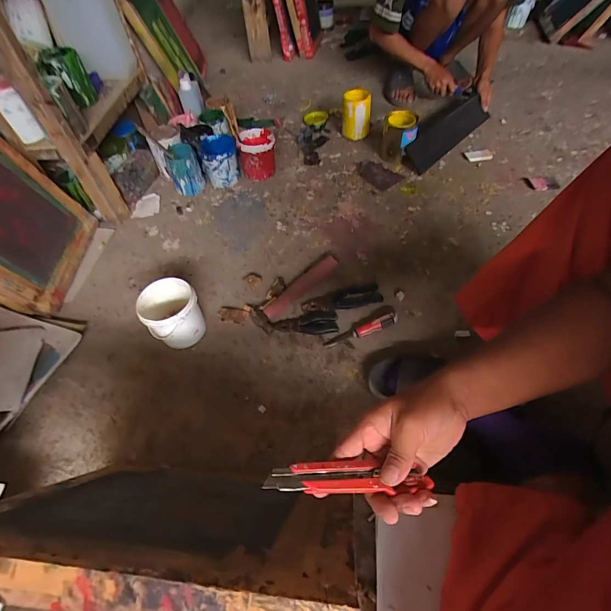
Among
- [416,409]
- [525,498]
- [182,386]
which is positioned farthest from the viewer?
[182,386]

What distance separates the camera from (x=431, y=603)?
1.520 feet

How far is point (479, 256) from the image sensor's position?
2.967 feet

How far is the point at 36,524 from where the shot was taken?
38.7 centimetres

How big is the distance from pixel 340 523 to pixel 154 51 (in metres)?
1.448

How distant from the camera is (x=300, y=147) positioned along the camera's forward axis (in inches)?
47.93

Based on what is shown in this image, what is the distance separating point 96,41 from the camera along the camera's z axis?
1043 millimetres

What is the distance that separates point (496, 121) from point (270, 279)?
3.135 ft

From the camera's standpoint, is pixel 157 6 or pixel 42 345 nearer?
pixel 42 345

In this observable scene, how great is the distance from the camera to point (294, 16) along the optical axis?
1562mm

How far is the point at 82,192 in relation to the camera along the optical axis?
1048mm

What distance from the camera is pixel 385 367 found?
2.319ft

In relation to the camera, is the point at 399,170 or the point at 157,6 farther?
the point at 157,6

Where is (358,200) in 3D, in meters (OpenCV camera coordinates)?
(0.159, -0.312, 1.051)

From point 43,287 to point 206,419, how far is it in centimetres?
53.8

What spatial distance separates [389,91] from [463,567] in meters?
1.496

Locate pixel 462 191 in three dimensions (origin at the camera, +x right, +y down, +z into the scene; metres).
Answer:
(0.459, -0.332, 1.033)

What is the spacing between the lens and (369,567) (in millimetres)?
550

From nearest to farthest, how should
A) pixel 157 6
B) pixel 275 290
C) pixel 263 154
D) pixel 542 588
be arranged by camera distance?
pixel 542 588 < pixel 275 290 < pixel 263 154 < pixel 157 6

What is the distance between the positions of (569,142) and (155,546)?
1.425 m

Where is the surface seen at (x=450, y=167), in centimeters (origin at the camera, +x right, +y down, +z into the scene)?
(44.3, -42.5, 108.5)

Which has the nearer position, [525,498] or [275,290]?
[525,498]

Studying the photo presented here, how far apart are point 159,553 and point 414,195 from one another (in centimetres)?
100.8
